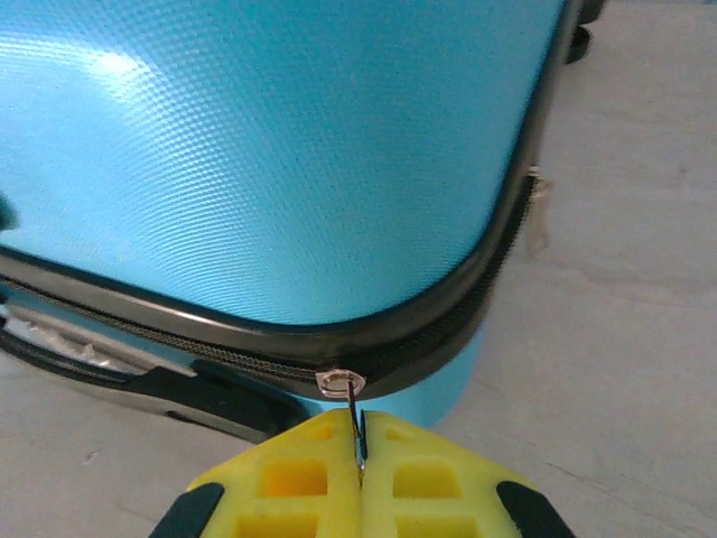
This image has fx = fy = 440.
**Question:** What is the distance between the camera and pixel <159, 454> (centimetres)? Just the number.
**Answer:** 21.7

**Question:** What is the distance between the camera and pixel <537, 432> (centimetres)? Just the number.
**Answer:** 19.3

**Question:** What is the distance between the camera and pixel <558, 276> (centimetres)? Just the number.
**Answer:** 24.1

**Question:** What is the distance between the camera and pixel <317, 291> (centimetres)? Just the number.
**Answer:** 9.5

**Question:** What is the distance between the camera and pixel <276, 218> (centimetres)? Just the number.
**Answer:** 8.1

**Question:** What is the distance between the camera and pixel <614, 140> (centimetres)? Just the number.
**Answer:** 30.0

